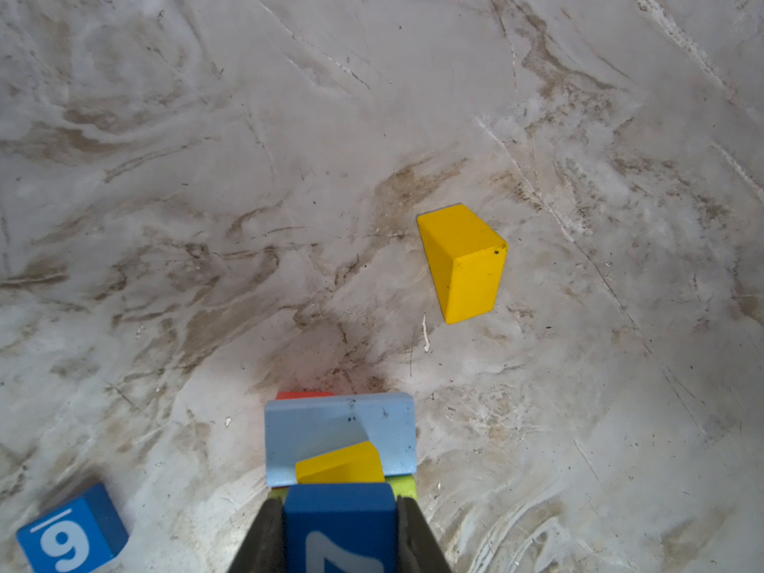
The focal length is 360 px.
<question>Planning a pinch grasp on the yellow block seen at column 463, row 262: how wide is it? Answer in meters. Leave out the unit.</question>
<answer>0.038</answer>
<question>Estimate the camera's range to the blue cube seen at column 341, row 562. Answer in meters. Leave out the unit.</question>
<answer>0.087</answer>
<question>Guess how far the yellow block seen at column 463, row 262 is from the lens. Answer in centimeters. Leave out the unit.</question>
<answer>17.0</answer>
